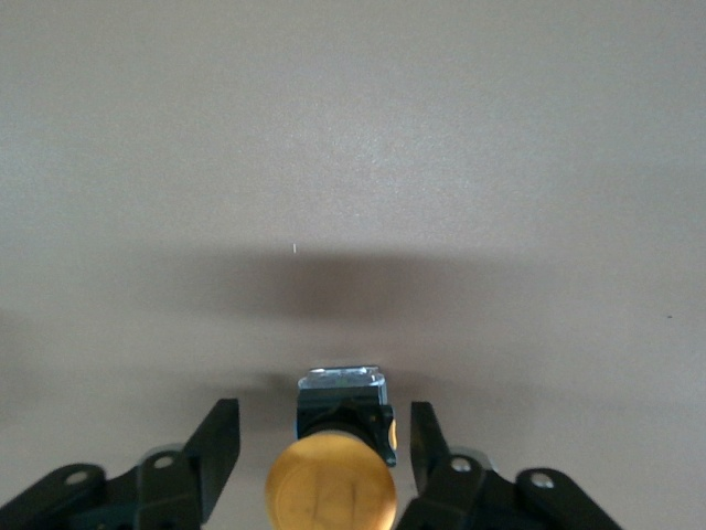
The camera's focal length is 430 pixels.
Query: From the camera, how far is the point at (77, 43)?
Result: 18.6 centimeters.
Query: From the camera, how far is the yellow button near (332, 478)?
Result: 11.8 centimeters.
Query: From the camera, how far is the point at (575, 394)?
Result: 19.5 centimeters.
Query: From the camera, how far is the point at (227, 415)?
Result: 14.3 centimeters.
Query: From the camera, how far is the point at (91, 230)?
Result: 19.4 centimeters.
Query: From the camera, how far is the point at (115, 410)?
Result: 20.1 centimeters.
